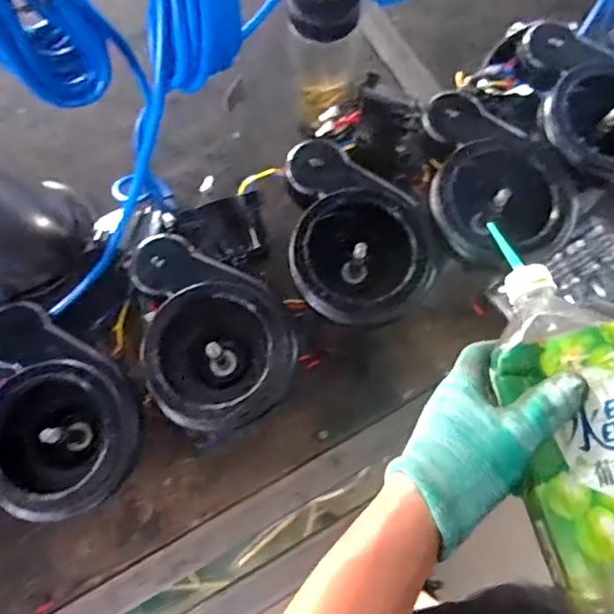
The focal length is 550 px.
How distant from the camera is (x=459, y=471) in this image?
0.318 metres

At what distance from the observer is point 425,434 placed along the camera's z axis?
35.0cm

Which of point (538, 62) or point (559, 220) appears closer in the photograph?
point (559, 220)

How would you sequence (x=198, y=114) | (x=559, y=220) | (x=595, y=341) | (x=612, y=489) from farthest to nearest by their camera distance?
(x=198, y=114), (x=559, y=220), (x=595, y=341), (x=612, y=489)

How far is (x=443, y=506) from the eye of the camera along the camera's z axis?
1.034 ft

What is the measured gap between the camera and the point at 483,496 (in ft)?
1.046

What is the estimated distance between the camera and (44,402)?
445mm

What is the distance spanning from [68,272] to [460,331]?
0.435 m

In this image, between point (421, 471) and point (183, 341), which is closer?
point (421, 471)

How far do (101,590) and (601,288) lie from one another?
2.008 ft

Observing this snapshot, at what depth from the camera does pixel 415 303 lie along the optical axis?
2.003 ft

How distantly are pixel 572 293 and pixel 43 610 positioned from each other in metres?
0.635

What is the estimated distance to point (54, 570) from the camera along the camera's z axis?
1.813 ft

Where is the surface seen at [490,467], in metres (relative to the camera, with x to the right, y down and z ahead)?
(0.105, 0.092, 0.315)

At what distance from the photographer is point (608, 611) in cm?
29.6

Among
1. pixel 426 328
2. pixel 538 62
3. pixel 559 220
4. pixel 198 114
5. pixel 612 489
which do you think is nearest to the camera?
pixel 612 489

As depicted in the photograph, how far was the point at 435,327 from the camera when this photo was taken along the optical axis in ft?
1.993

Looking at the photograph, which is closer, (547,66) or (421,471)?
(421,471)

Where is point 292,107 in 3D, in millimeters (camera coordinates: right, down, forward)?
(-18, -251, 694)

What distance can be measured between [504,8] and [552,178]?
388 millimetres

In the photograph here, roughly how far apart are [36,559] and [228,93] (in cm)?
56.4

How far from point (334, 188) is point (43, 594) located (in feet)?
1.583

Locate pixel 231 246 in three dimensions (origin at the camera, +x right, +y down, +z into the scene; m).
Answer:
(-0.077, -0.062, 0.566)
